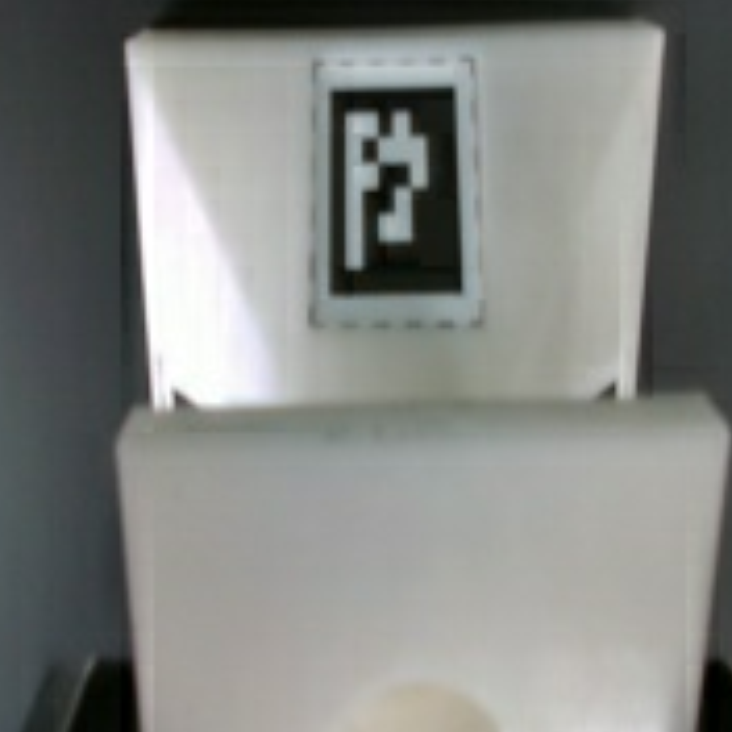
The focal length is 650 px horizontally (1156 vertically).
The range from the camera to the spot at pixel column 326, row 355 is 0.092 metres.
A string stretched from the spot at pixel column 205, row 301 to the spot at pixel column 89, row 642 would measure 0.070 metres.
Relative to the camera, the spot at pixel column 201, row 205 sits at a depth of 0.091 metres.
Checking the spot at pixel column 89, row 642 against the spot at pixel column 76, row 126, the farther from the camera turns out to be the spot at pixel column 89, row 642.
